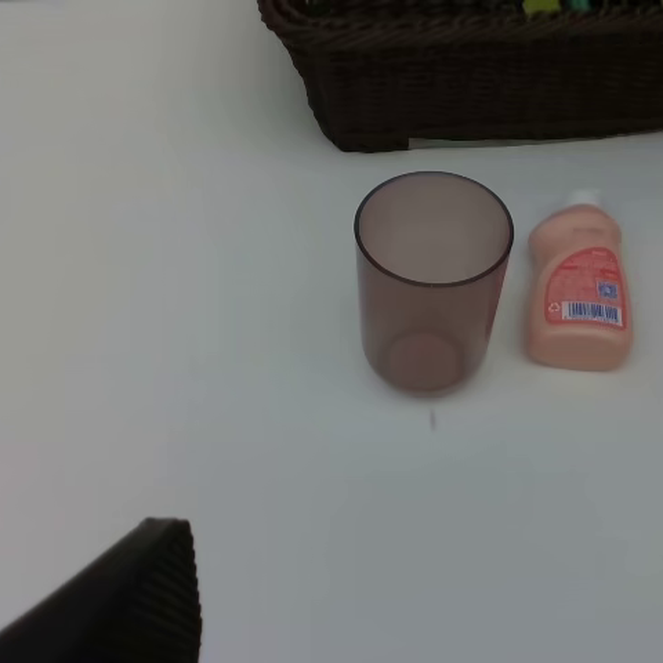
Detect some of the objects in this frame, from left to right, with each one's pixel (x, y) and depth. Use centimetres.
translucent brown cup: [434, 250], 37.4 cm
pink bottle: [579, 315], 41.8 cm

